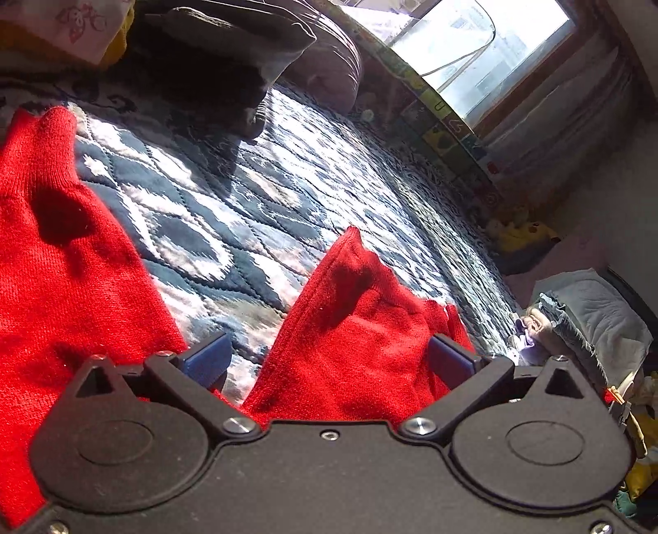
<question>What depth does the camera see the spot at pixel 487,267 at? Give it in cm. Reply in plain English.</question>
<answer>The distance from the camera to the spot at pixel 487,267 is 119.1 cm.</answer>
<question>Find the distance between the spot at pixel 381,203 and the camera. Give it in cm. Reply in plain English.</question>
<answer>The camera sees the spot at pixel 381,203 at a depth of 58.0 cm.</answer>
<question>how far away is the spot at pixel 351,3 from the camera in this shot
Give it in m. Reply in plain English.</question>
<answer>The camera sees the spot at pixel 351,3 at a depth of 1.173 m.</answer>
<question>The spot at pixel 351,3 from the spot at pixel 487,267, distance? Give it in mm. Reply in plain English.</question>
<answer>The spot at pixel 487,267 lies at a distance from the spot at pixel 351,3 of about 1490 mm.</answer>
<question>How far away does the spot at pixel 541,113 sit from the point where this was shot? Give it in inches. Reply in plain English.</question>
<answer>The spot at pixel 541,113 appears at a camera distance of 51.4 in.</answer>
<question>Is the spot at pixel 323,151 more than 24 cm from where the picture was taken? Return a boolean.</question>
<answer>True</answer>
